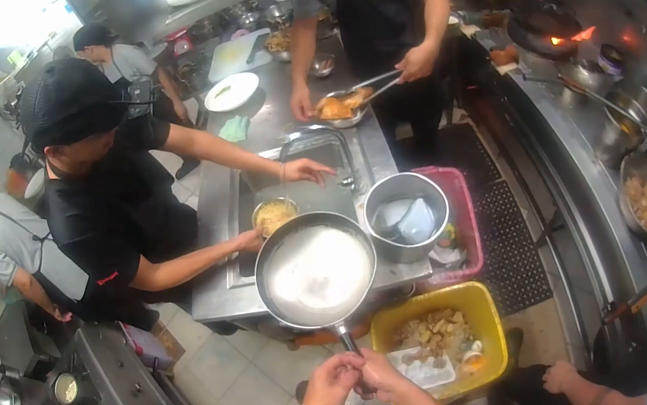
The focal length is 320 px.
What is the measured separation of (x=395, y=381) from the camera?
0.476 meters

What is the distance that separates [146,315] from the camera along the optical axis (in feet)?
5.472

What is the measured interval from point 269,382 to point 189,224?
39.06 inches

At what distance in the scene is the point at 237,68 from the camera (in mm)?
1447

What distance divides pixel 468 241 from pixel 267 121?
2.959 feet

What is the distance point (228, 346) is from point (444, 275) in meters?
1.198

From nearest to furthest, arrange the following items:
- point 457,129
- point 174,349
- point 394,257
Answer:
point 394,257, point 174,349, point 457,129

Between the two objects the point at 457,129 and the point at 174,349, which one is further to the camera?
the point at 457,129

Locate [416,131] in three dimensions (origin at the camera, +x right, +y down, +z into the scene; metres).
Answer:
(0.549, -0.411, 1.767)

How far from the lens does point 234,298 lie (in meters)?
0.826

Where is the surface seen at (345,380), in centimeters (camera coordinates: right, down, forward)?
(4.3, 30.5, 48.4)

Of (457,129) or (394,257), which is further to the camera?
(457,129)

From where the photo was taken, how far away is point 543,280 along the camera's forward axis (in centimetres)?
136.1

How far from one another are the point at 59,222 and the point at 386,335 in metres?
1.010

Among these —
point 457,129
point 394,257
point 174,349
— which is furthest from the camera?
point 457,129

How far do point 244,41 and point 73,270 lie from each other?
1.486 meters

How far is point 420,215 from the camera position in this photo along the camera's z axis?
760mm

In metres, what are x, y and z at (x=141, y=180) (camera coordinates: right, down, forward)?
(-0.424, -0.053, 0.650)

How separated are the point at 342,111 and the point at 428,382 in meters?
0.948

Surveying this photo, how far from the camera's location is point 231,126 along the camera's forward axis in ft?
3.936

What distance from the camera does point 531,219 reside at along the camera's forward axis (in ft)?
5.076

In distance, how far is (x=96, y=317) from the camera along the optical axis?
4.006ft
